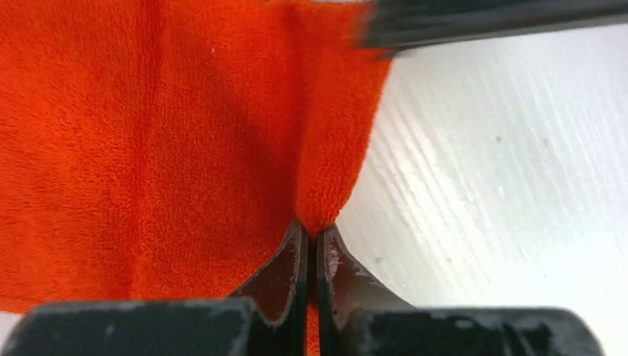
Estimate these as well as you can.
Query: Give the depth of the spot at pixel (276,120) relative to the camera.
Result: About 0.146 m.
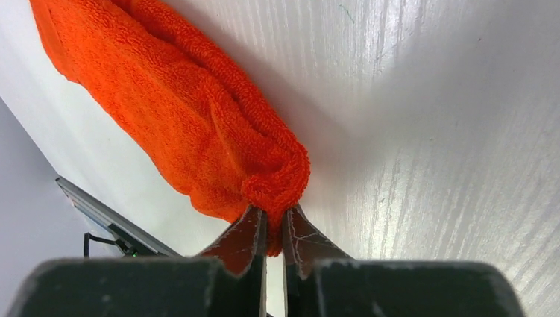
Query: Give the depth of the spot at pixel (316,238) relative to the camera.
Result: About 0.092 m.
